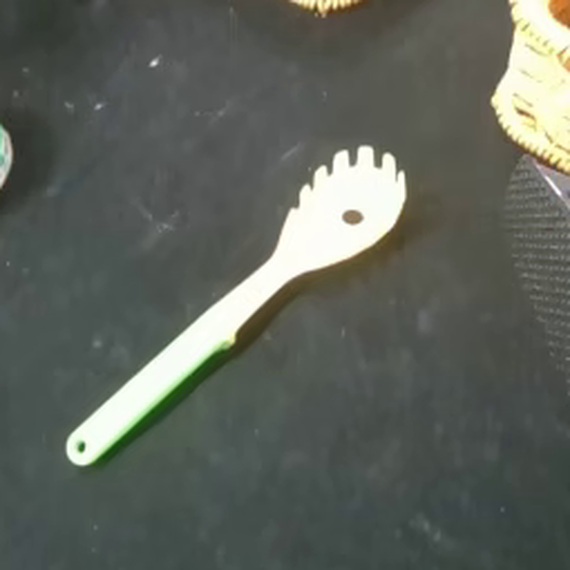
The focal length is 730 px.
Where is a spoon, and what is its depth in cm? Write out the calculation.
Pixel: (347, 213)
Endpoints: (90, 463), (394, 160)
Size in pixels = √((394 - 90)² + (463 - 160)²) = 429 px
Actual size ≈ 17.7 cm
Depth = focal length × actual size / size in pixels = 730 × 17.7 / 429 = 30.1 cm
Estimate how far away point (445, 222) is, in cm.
29.7
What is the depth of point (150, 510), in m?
0.274
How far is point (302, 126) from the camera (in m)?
0.336
